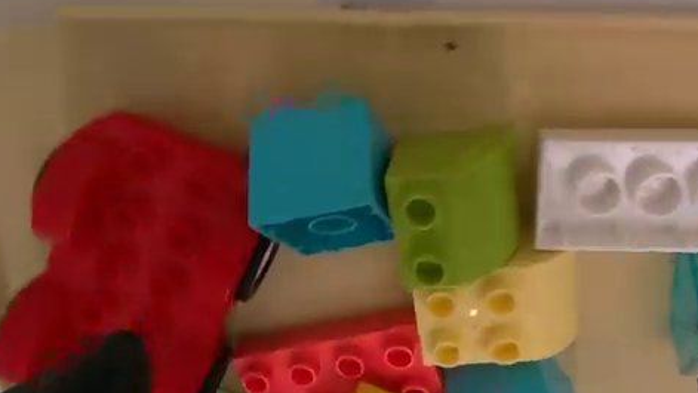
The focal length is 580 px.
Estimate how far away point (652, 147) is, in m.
0.148
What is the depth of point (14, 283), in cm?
19.6
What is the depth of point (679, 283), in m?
0.173
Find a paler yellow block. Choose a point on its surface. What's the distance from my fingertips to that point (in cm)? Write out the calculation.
Where the fingertips would meet: at (427, 361), depth ≈ 9.5 cm
Paler yellow block: at (516, 315), depth ≈ 15.7 cm
Forward = object depth - fingertip depth = 15.7 - 9.5 = 6.2 cm
Right of the fingertips ≈ 2.4 cm
Down from the fingertips ≈ 1.0 cm
Straight-line distance = sqrt(forward^2 + right^2 + down^2) = sqrt(6.2^2 + 2.4^2 + 1.0^2) = 6.7 cm
